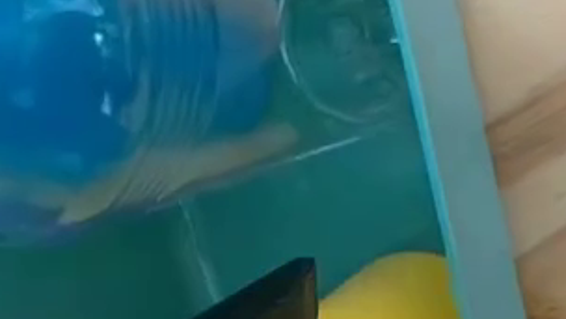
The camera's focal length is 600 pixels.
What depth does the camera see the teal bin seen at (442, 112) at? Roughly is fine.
about 13cm

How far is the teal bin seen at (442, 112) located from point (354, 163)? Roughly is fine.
about 10cm

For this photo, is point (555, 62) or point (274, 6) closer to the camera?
point (555, 62)

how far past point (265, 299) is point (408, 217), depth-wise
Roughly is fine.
about 14cm

